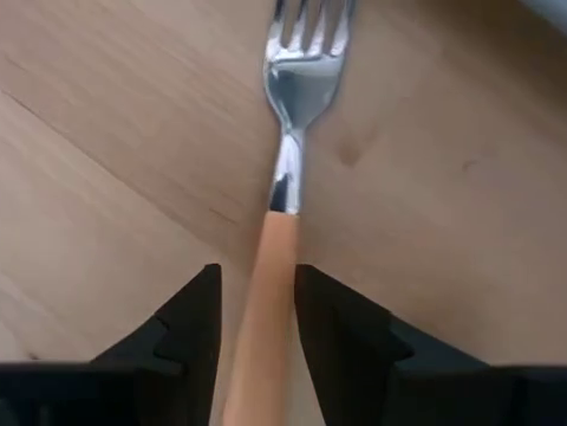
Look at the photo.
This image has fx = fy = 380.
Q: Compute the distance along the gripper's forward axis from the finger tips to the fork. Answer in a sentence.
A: The gripper's remaining advance to be level with the fork is 2.7cm.
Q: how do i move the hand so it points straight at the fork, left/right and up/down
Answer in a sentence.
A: Lining the jaws up with the fork requires a translation of 1.2cm to the right and 5.7cm up.
